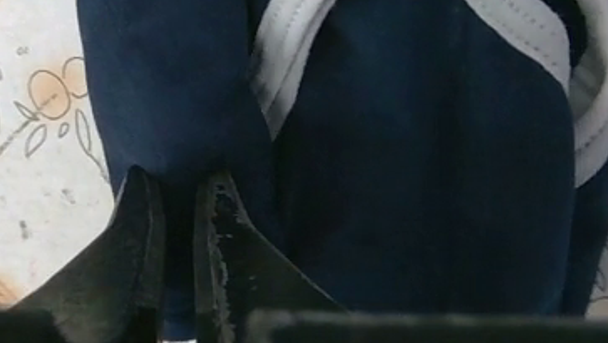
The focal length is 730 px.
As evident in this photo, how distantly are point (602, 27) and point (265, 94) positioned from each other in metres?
0.059

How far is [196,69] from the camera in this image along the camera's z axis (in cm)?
13.1

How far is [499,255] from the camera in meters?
0.139

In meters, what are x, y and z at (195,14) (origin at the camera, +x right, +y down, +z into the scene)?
(-0.020, -0.029, 0.130)

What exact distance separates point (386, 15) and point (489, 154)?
31 mm

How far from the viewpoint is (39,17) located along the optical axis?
0.540 ft

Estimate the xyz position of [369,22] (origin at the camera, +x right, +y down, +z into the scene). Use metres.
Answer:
(0.012, -0.027, 0.134)

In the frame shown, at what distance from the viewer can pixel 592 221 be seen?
0.466ft

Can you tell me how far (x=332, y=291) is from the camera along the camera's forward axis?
0.145 meters

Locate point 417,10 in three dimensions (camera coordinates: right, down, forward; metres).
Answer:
(0.020, -0.029, 0.133)

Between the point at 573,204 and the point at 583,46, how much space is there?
0.029m

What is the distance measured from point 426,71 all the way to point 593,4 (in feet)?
0.096

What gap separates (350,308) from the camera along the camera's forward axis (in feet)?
0.479

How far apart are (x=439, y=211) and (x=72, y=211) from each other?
0.092 meters

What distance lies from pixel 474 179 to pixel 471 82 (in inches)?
0.69

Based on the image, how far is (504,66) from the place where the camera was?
132 millimetres

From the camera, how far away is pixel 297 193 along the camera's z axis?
0.142m

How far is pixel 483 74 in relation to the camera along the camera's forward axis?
0.133m
